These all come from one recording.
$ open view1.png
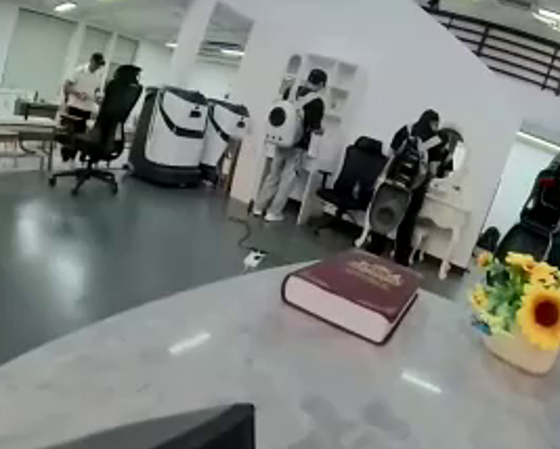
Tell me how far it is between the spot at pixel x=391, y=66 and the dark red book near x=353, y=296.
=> 12.2 feet
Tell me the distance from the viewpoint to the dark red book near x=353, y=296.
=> 1.3 feet
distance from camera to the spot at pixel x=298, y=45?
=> 13.0 feet
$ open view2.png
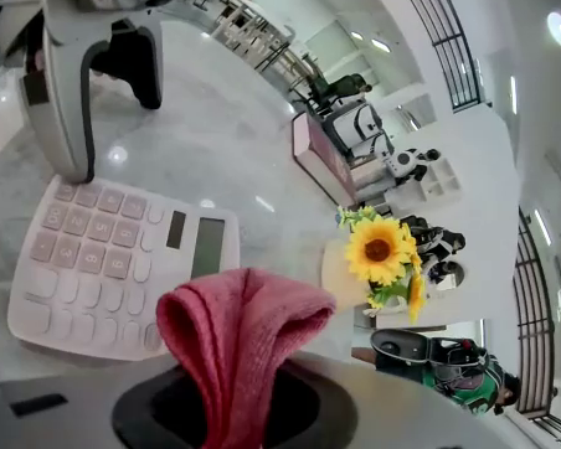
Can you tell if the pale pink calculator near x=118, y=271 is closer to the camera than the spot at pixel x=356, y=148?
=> yes
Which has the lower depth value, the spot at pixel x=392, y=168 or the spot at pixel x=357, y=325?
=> the spot at pixel x=357, y=325
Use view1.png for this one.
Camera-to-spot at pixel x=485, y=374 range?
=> 1.1 feet
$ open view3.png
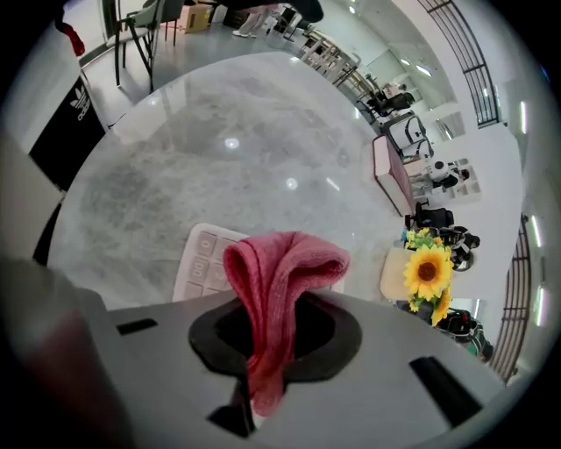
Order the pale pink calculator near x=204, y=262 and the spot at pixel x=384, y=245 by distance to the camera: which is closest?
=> the pale pink calculator near x=204, y=262
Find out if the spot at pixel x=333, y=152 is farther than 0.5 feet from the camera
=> yes
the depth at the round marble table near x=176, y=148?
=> 0.3 feet
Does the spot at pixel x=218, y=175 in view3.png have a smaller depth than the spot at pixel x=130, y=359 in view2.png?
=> no
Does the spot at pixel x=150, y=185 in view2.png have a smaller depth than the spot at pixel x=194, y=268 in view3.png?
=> no
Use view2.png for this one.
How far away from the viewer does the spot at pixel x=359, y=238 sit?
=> 1.0 feet
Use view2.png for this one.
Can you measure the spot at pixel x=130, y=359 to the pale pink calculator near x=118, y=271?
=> 0.2 feet
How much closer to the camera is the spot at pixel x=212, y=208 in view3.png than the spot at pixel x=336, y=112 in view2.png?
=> 11.7 feet
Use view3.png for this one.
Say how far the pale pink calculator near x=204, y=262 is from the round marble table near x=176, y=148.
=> 0.4 feet
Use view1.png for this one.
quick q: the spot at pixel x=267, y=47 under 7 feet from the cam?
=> no
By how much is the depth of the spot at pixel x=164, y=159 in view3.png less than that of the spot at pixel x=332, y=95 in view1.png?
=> 12.0 feet
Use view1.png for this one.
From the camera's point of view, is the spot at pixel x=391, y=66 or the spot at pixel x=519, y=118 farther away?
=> the spot at pixel x=391, y=66
